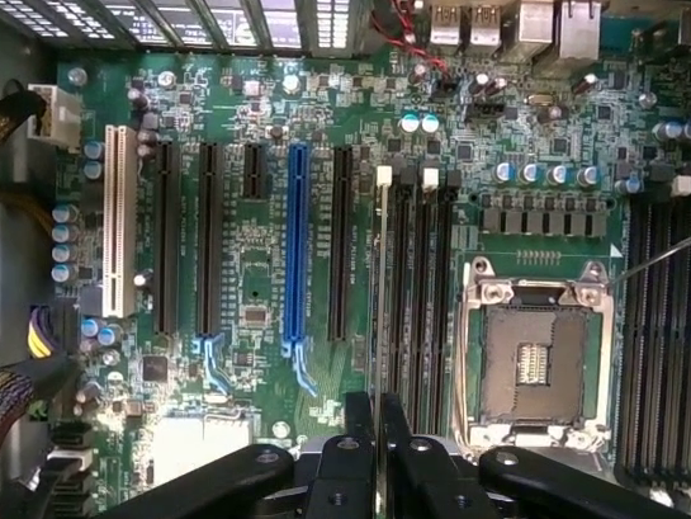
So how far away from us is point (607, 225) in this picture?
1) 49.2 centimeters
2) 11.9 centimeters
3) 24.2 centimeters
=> 3
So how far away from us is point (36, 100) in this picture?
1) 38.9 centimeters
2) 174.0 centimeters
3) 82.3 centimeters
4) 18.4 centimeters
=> 4
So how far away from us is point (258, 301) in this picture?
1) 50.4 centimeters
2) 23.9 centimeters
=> 2
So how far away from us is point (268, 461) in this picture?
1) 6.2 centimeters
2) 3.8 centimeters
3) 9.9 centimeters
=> 3
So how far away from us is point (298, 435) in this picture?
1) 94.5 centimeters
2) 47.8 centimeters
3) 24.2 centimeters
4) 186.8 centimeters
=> 3
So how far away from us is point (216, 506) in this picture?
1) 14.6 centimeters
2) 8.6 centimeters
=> 2
